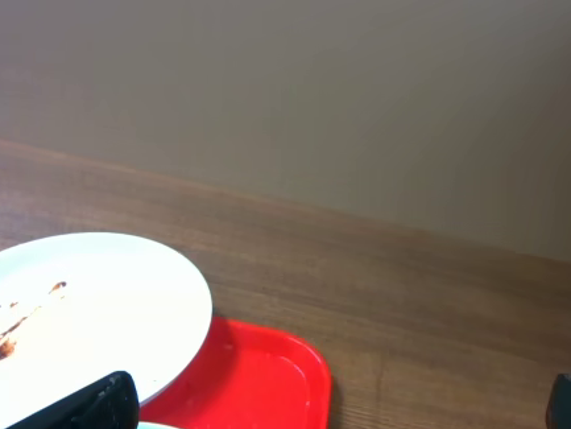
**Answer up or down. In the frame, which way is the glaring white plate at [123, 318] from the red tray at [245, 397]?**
up

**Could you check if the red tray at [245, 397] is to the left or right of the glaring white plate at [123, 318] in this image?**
right

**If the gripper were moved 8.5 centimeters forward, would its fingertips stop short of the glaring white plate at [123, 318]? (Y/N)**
Y

